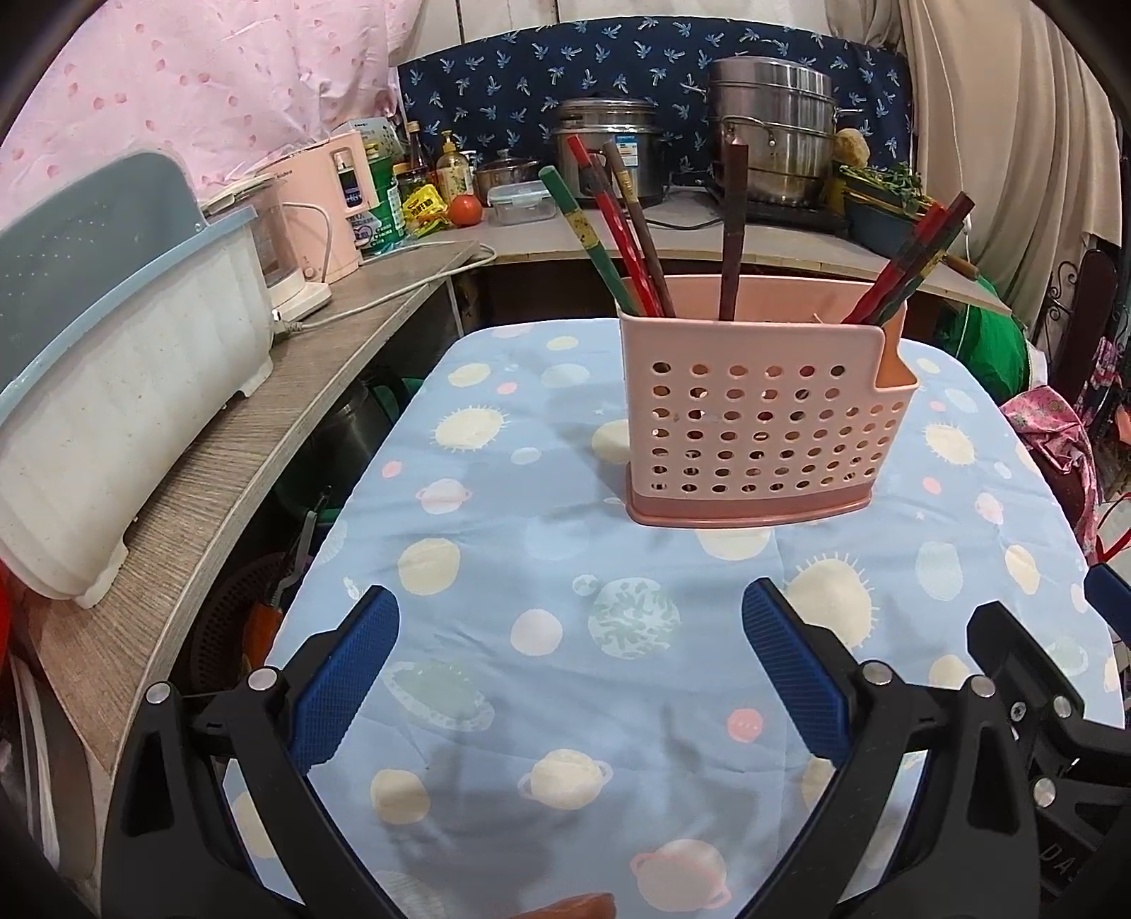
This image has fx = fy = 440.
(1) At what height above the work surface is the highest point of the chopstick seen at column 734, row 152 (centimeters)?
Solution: Roughly 22.2 cm
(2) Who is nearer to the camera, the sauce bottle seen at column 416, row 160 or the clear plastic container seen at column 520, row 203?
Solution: The clear plastic container
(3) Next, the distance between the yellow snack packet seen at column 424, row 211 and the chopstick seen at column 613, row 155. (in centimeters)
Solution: Roughly 85.6 cm
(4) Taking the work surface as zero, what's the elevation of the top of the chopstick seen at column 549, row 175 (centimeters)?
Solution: Roughly 21.3 cm
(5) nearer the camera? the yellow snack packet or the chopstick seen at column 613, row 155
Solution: The chopstick
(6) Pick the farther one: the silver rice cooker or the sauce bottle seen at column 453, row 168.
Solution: The sauce bottle
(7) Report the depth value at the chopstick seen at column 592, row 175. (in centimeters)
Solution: Roughly 19.6 cm
